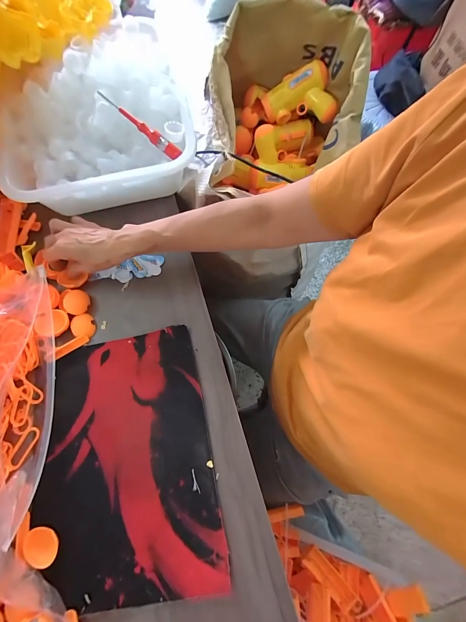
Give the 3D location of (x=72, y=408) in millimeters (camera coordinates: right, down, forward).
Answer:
(-225, 137, 368)

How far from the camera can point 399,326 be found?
0.203 meters

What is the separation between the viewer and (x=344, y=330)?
0.256 m

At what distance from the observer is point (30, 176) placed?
43.6 centimetres

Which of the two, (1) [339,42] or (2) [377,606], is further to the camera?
(1) [339,42]

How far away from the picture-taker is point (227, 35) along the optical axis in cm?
53.4

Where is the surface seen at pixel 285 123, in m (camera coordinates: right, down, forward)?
(0.125, -0.447, 0.662)

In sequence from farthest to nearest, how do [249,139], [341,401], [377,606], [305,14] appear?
[249,139], [305,14], [377,606], [341,401]

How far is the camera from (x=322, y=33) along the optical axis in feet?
1.834

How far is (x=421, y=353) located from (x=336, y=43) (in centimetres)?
70.3

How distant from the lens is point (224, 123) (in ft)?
1.839

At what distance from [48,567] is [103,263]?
14.51 inches

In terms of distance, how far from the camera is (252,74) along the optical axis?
0.645 meters

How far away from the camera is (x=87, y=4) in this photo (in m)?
0.495

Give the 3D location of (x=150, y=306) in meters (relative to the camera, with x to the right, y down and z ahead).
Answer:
(-0.128, -0.005, 0.412)

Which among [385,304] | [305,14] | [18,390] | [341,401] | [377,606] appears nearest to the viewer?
[385,304]

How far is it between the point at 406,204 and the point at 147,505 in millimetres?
414

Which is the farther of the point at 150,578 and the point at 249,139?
the point at 249,139

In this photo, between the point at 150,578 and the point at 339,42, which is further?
the point at 339,42

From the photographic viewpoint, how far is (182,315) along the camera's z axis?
0.404 meters

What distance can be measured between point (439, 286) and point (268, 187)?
0.512 meters

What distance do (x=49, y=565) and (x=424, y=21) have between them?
185.7 centimetres

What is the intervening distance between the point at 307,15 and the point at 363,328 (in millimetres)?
644
